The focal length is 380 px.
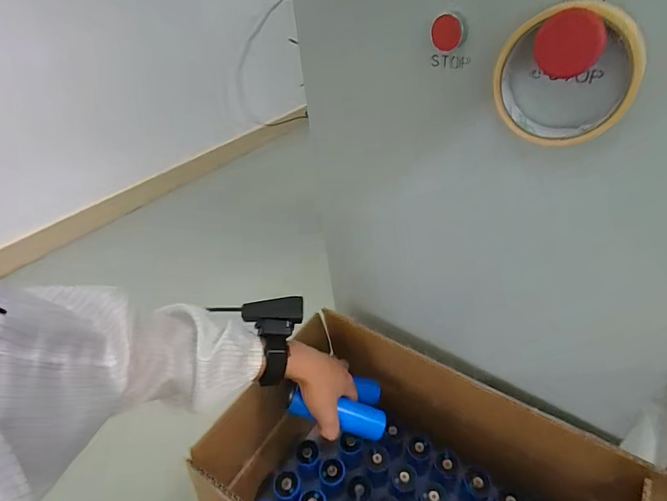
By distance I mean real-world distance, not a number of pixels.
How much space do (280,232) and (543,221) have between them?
0.407 meters

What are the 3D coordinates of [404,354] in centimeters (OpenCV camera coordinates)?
(9.9, 14.4, 52.9)

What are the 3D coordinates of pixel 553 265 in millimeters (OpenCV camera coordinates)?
(377, 25, 641)

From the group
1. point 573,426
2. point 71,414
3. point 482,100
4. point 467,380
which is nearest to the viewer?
point 71,414

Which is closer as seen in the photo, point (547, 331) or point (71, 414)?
point (71, 414)

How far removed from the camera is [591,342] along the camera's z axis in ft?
2.264

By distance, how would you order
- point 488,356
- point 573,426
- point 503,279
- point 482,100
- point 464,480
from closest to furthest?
1. point 482,100
2. point 573,426
3. point 464,480
4. point 503,279
5. point 488,356

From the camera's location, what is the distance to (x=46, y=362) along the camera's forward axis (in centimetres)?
24.1

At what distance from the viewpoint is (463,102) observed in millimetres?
366

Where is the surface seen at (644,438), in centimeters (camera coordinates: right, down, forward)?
(36.5, 22.0, 43.4)

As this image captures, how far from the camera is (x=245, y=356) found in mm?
410

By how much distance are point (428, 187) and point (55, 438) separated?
440 mm

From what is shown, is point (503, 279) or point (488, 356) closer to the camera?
point (503, 279)

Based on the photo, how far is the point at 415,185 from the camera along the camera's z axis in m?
0.494

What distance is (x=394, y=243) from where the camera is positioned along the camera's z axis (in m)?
0.602

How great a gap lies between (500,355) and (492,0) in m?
0.641

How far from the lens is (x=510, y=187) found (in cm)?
52.9

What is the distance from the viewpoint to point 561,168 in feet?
1.667

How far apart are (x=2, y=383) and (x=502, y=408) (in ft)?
1.596

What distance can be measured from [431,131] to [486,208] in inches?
8.34

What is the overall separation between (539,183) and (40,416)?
0.578 meters

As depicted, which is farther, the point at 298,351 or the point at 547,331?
the point at 547,331

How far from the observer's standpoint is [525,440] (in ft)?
1.609
